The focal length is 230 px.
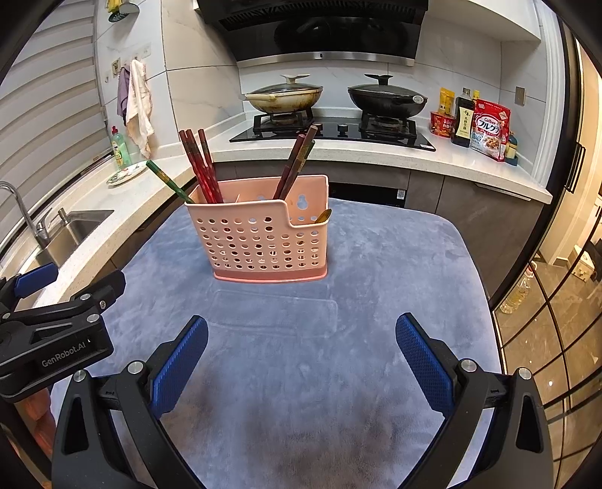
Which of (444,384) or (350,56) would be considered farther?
(350,56)

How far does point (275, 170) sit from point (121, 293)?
27.24 inches

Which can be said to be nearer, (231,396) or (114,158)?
(231,396)

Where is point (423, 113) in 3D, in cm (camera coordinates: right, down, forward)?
(62.5, -72.2, 92.9)

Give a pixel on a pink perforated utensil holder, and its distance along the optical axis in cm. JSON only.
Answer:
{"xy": [263, 241], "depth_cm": 30.2}

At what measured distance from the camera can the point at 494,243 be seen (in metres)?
0.707

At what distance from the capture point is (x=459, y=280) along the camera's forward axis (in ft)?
1.090

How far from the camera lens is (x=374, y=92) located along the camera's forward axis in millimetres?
639

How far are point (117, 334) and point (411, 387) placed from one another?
0.440 meters

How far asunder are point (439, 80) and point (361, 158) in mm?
788

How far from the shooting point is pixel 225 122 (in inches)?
38.32

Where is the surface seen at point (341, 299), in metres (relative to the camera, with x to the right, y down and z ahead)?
(0.056, 0.066, 0.328)

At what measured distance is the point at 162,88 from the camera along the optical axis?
0.573 metres

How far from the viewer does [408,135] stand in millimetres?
734

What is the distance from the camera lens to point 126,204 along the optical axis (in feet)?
1.621

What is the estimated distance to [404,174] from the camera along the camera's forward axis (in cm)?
65.1

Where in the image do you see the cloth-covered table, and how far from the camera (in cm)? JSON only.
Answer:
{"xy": [395, 263], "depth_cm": 37.2}

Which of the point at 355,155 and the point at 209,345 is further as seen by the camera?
the point at 355,155

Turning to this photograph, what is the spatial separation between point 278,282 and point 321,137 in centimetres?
58.8

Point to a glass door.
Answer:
(557,320)
